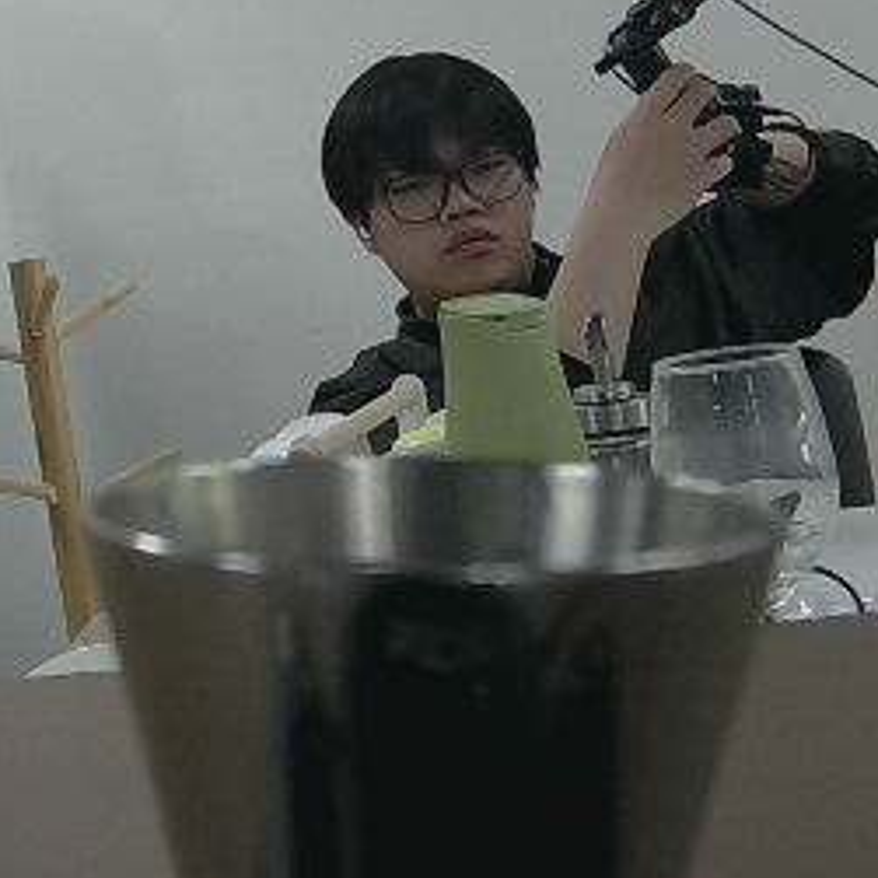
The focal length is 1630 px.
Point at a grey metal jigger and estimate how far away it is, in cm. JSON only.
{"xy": [432, 687], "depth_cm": 19.5}
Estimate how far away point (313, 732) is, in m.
0.199
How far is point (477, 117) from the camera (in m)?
1.430
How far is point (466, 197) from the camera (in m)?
1.428
